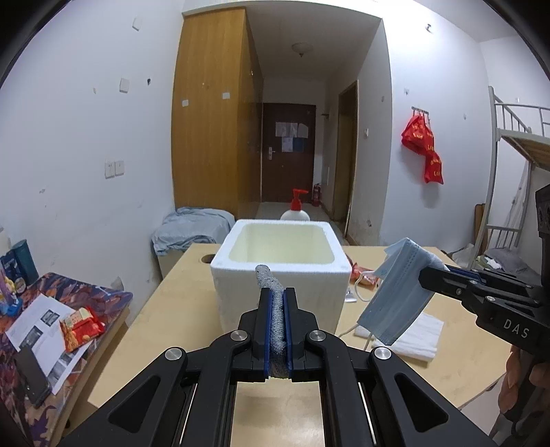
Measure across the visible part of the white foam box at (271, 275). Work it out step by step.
Real size ≈ 16.7 cm
Edge pixels: (212, 275), (349, 277)
Apparent size = sqrt((349 - 212)^2 + (277 - 275)^2) = 137 px
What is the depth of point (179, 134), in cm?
151.0
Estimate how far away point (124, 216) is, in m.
1.051
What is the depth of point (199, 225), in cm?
149.3
